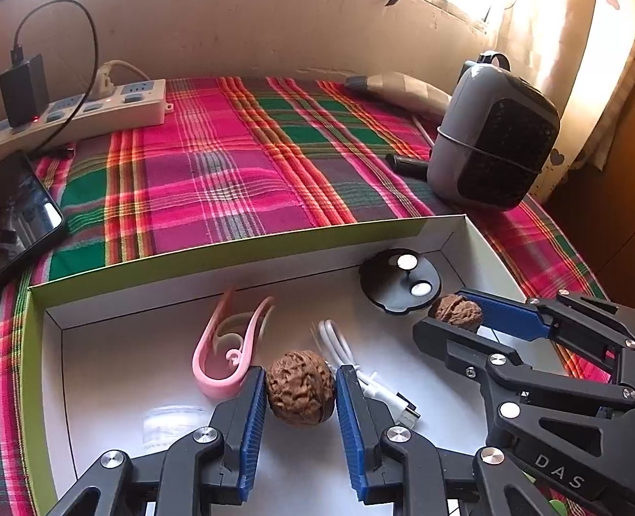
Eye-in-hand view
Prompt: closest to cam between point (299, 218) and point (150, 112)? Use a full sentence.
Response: Between point (299, 218) and point (150, 112), the one more in the foreground is point (299, 218).

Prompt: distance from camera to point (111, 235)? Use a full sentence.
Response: The distance between the lens and point (111, 235) is 6.0 in.

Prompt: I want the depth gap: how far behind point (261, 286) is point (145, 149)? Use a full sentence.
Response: With point (261, 286) set to zero depth, point (145, 149) sits at 2.4 in.

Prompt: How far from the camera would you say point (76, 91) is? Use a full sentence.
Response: In this image, the depth of point (76, 91) is roughly 11.0 in.

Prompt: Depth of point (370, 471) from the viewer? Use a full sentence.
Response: The range from the camera to point (370, 471) is 2.5 in.

